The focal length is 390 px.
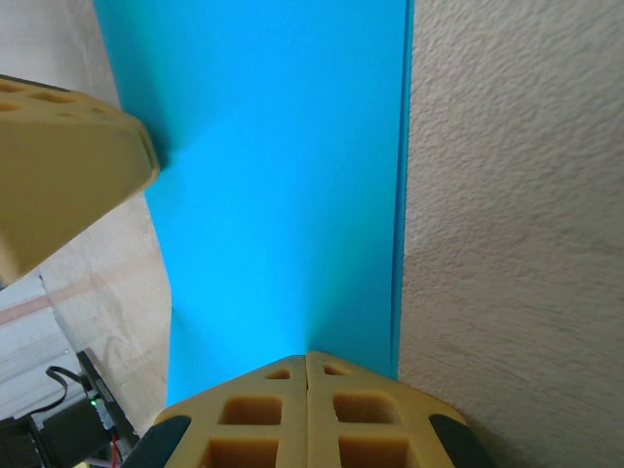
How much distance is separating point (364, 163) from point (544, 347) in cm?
3.6

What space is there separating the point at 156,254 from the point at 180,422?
0.332ft

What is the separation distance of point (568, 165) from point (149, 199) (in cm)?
12.5

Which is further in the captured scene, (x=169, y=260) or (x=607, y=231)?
(x=169, y=260)

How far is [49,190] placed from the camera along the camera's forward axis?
7.8 centimetres

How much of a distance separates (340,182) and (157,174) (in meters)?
0.061

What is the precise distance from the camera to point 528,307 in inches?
1.95

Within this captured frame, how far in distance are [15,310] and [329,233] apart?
768 mm

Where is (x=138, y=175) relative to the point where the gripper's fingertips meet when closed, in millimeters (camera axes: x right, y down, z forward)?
(-43, -48, 0)

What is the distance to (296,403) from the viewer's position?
0.222ft

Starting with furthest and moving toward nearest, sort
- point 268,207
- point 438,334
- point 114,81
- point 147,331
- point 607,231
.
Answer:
1. point 147,331
2. point 114,81
3. point 268,207
4. point 438,334
5. point 607,231

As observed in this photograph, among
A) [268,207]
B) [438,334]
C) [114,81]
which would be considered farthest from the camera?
[114,81]

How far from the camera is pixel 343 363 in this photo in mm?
84

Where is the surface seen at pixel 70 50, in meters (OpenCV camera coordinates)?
(-0.090, -0.068, 0.143)

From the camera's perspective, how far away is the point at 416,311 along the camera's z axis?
0.210ft

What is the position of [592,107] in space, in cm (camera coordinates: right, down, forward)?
(2.8, -1.2, 3.8)

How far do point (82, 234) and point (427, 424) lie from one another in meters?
0.253

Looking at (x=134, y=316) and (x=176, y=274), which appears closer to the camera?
(x=176, y=274)

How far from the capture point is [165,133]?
0.353 feet

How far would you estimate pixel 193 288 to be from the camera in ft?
0.433

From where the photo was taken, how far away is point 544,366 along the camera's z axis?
0.051m

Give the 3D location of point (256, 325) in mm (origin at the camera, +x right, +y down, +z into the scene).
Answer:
(-15, 26, 106)

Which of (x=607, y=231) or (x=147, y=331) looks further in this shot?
(x=147, y=331)

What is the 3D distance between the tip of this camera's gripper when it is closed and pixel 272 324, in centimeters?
1.5

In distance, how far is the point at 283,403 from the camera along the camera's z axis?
6.9cm

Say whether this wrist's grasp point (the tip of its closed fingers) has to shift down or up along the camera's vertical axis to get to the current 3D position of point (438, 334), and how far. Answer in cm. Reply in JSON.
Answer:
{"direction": "up", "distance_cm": 1.7}

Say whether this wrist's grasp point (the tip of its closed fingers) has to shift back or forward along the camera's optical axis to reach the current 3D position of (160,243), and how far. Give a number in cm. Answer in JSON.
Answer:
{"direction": "forward", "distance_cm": 4.8}
